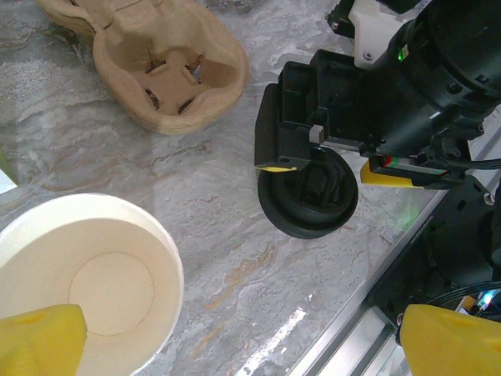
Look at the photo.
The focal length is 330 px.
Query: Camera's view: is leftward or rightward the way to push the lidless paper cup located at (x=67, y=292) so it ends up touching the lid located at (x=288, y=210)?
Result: rightward
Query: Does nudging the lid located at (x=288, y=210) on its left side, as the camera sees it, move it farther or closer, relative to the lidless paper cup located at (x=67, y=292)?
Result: farther
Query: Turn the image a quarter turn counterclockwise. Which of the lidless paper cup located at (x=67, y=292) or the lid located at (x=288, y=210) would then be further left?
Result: the lid
